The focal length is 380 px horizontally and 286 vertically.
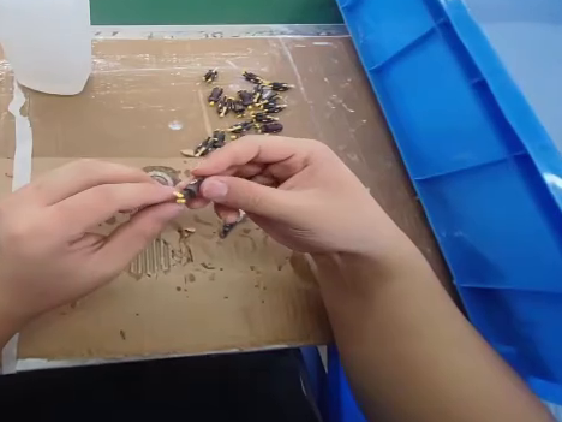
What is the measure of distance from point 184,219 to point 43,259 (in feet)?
0.550

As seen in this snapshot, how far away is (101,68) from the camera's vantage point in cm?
33.7

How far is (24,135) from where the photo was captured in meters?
0.289

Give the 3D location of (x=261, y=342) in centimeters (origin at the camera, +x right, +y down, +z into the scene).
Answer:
(-2.0, 13.1, 34.0)

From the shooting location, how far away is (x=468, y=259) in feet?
1.371

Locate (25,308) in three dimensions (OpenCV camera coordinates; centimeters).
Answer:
(-13.6, 7.6, 19.2)

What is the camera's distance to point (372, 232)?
0.268 m

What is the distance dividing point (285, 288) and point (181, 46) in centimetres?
34.0

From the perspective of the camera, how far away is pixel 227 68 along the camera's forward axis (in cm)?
39.6

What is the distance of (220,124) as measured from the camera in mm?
377

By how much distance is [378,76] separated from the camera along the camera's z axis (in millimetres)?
448

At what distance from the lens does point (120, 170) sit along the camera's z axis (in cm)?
20.5

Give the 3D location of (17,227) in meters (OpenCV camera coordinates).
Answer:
(-0.122, 0.016, 0.158)

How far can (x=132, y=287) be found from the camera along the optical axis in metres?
0.303
